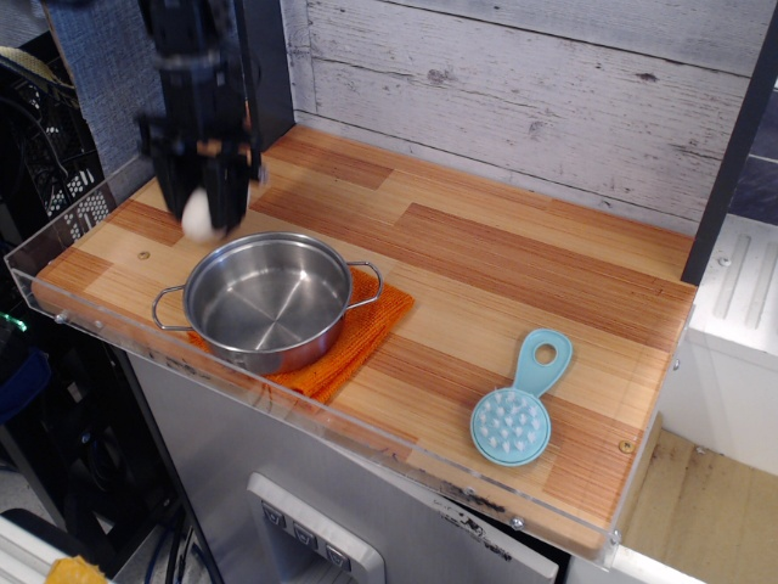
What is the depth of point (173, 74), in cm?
43.8
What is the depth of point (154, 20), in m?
0.42
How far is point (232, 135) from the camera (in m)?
0.45
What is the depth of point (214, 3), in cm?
42.0
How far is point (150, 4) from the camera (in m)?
0.42
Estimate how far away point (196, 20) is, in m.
0.42
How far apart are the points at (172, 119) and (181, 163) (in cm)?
3.3
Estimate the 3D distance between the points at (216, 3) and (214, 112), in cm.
6.4
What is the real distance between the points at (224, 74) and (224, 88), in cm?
0.8
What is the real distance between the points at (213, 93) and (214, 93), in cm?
0.1
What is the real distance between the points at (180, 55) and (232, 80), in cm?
4.1
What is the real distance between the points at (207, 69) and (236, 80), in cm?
2.8
